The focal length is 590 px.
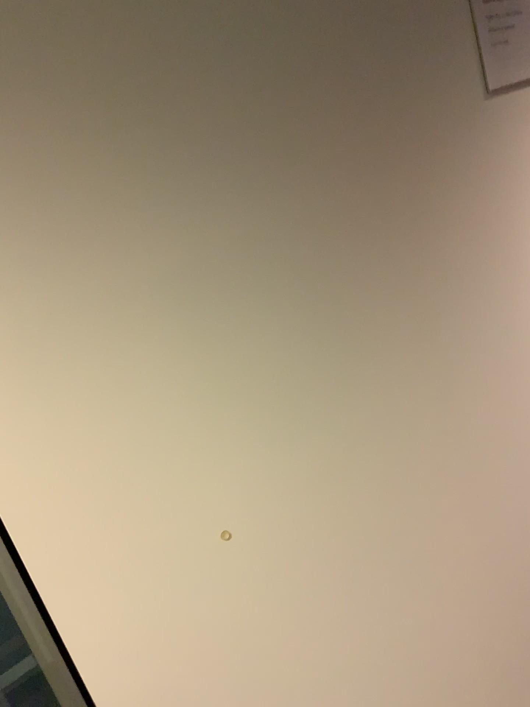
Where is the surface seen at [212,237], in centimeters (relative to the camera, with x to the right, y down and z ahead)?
(-7, -14, 75)

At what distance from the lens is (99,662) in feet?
2.26

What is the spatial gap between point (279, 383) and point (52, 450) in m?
0.32

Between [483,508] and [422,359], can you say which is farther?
[483,508]

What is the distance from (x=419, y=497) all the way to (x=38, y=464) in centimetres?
64

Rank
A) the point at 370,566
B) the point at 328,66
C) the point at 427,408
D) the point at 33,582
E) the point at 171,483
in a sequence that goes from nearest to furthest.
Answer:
the point at 33,582 → the point at 171,483 → the point at 328,66 → the point at 370,566 → the point at 427,408

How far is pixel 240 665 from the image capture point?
0.81m

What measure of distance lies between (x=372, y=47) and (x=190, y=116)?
1.16ft

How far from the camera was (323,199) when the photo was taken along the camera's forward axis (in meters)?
0.85

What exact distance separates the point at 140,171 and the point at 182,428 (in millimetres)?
315

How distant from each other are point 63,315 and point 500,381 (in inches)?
33.1

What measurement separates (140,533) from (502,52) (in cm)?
103

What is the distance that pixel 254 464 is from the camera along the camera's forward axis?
806 millimetres

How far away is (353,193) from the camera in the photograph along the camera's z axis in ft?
2.91

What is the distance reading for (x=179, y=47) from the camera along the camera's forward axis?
0.71 metres

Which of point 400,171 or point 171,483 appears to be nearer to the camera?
point 171,483

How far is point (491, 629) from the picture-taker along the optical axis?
3.80 ft

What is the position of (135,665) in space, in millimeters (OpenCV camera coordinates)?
(-156, 389, 714)

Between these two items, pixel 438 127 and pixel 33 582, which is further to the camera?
pixel 438 127

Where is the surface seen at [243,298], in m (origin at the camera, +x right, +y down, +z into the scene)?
(-0.03, -0.06, 0.78)

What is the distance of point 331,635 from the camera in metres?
0.90

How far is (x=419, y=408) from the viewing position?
100cm

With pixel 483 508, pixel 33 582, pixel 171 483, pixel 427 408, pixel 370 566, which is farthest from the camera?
pixel 483 508
